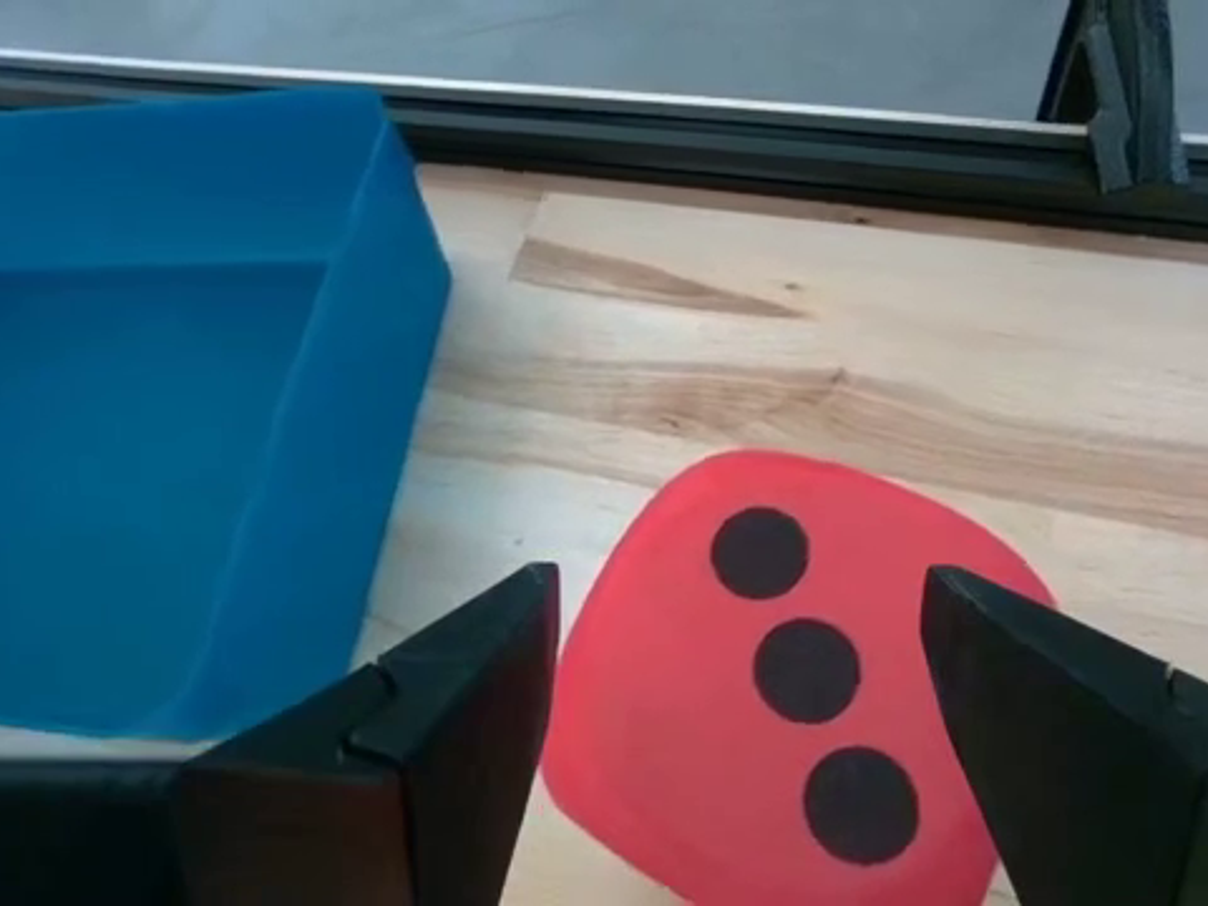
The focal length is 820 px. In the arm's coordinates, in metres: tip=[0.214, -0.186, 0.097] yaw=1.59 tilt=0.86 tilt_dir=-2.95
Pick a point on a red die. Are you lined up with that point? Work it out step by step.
Red die: at (751, 763)
Spot straight below the gripper: (764, 654)
Gap right in the image ≈ -0.002 m
Gap up in the image ≈ -0.017 m
Image right, in the arm's axes = (cos(yaw), sin(yaw)) = (cos(1.59), sin(1.59)) = (-0.019, 1.000)
Image up, in the arm's axes = (-sin(yaw), cos(yaw)) = (-1.000, -0.019)
Move = gap right × image right + gap up × image up = -0.002 × (-0.019, 1.000) + (-0.017) × (-1.000, -0.019) = (0.017, -0.002) m
New position = tip + move = (0.214, -0.186) + (0.017, -0.002) = (0.231, -0.188) m
Distance to move = √(0.017² + (-0.002)²) = 0.017 m
Lined up (within 0.02 m)? 0.017 < 0.02, so yes
